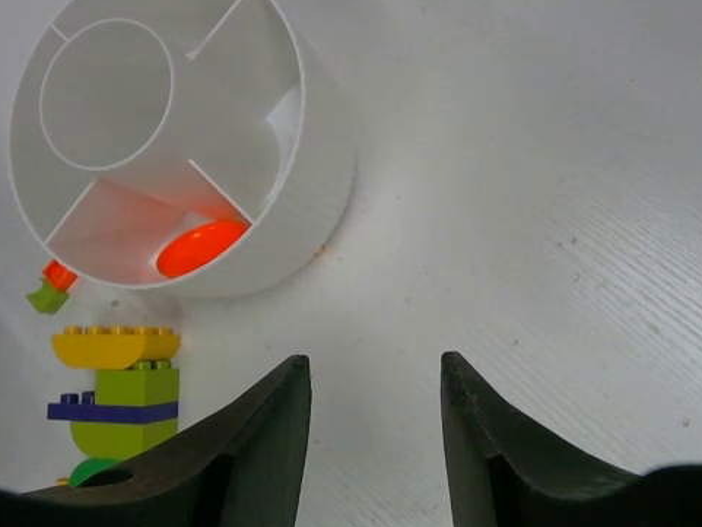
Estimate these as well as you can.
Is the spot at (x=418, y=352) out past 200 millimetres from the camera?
Yes
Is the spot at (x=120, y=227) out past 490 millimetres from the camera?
No
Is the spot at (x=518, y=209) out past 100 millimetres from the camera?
Yes
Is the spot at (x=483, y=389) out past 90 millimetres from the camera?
Yes
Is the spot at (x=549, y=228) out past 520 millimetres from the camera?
No
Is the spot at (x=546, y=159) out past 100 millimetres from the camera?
Yes
